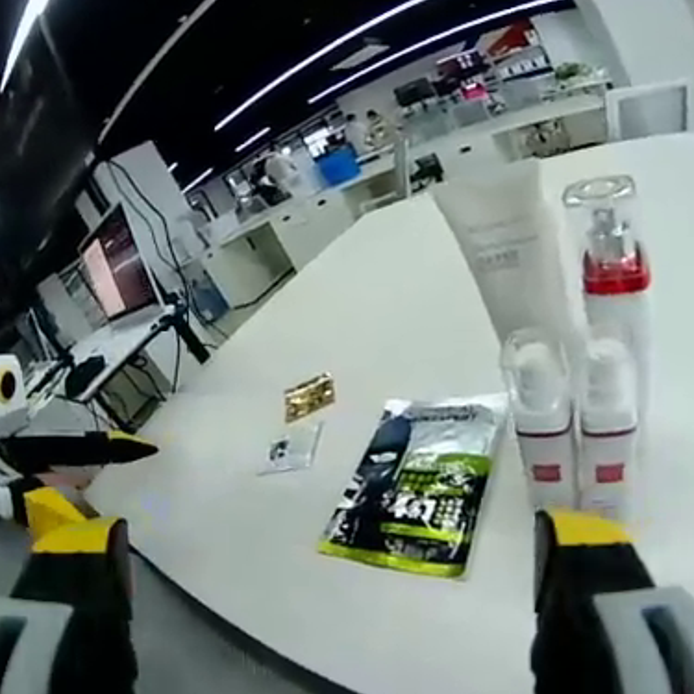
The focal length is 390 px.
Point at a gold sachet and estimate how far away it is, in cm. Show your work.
Location: (308, 395)
Opposite edges: (286, 407), (333, 386)
Apparent size = √((333 − 286)² + (407 − 386)²) = 51 px
Real size ≈ 6.3 cm
Depth = focal length × real size ÷ apparent size = 390 × 6.3 ÷ 51 = 48.2 cm
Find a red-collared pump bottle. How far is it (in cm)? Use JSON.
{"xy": [613, 295], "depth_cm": 14.9}
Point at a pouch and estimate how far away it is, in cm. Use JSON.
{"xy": [422, 485], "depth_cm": 26.4}
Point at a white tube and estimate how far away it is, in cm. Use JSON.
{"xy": [506, 258], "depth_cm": 18.1}
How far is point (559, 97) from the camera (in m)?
3.11
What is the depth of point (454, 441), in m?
0.29
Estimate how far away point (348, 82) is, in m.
4.79
